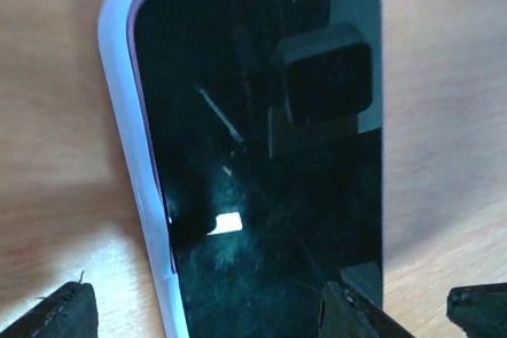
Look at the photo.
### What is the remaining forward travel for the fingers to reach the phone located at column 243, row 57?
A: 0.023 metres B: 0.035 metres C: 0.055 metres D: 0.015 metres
B

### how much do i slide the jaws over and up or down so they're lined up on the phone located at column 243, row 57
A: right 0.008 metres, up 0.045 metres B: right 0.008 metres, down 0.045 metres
A

